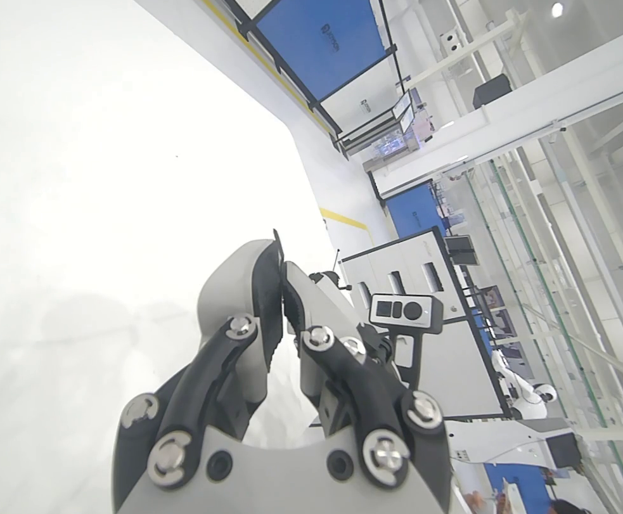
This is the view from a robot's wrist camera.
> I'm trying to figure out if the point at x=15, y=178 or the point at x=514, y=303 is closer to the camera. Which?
The point at x=15, y=178 is in front.
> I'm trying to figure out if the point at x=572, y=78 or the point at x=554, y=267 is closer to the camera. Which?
The point at x=572, y=78 is in front.
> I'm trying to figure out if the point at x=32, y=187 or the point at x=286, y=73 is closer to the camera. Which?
The point at x=32, y=187 is in front.
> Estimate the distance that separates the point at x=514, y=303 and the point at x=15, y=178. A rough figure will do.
Estimated: 5.2m.
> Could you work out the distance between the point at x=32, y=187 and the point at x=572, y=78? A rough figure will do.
I get 3.9m.
